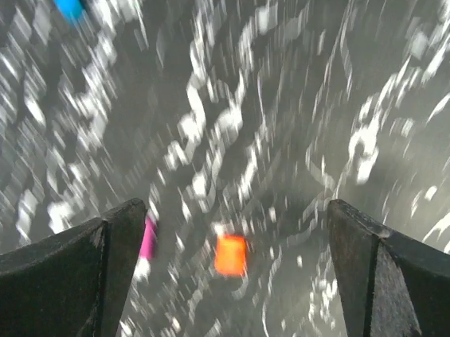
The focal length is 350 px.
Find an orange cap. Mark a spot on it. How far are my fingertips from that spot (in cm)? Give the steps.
Where the fingertips would meet: pixel (233, 205), depth ≈ 14.9 cm
Orange cap: pixel (230, 255), depth ≈ 32.3 cm
Ahead = object depth − fingertip depth = 32.3 − 14.9 = 17.4 cm
Right of the fingertips ≈ -1.2 cm
Down from the fingertips ≈ 6.7 cm
Distance = √(ahead² + right² + down²) = √(17.4² + (-1.2)² + 6.7²) = 18.7 cm
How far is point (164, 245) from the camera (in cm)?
36.3
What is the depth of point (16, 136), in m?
0.438
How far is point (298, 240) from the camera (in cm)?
31.9
